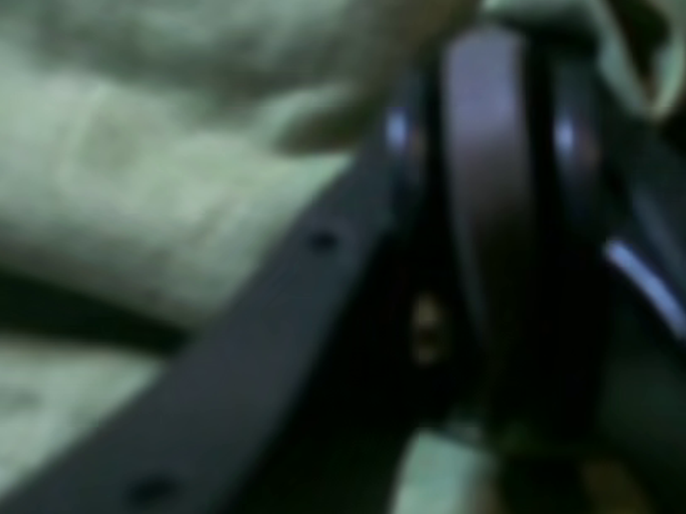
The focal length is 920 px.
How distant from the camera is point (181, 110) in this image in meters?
0.126

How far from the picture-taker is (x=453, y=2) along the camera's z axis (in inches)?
4.53

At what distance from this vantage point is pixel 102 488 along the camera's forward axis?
64mm

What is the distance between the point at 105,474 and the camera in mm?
65

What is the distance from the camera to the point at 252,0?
11.8 cm

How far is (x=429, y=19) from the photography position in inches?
4.56

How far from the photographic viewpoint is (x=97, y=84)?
0.422 feet

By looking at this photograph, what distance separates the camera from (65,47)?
129 millimetres

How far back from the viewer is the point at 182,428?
68 millimetres
